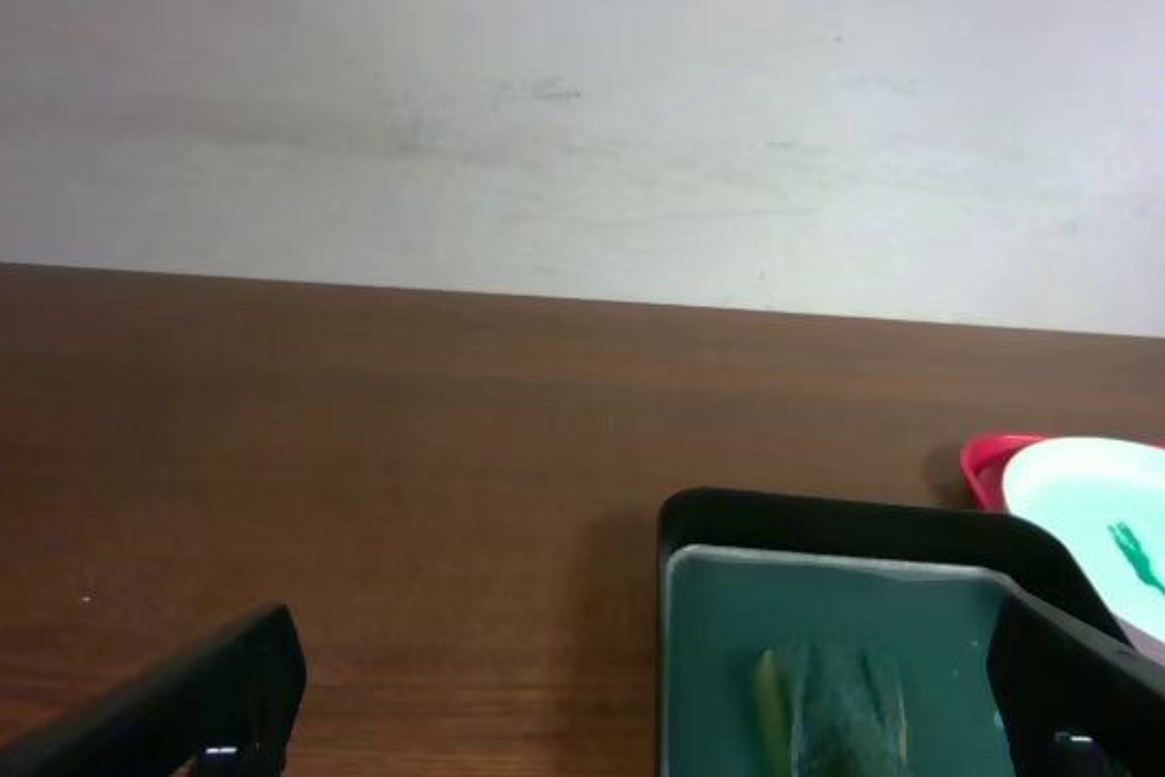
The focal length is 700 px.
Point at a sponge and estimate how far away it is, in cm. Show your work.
Pixel: (835, 702)
Endpoints: (756, 709), (905, 709)
Span in the image = 905 - 756 = 149 px
Real span: about 5.9 cm
Depth = focal length * real span / span in the image = 700 * 5.9 / 149 = 27.7 cm
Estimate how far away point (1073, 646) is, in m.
0.078
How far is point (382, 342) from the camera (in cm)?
52.3
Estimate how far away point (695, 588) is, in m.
0.326
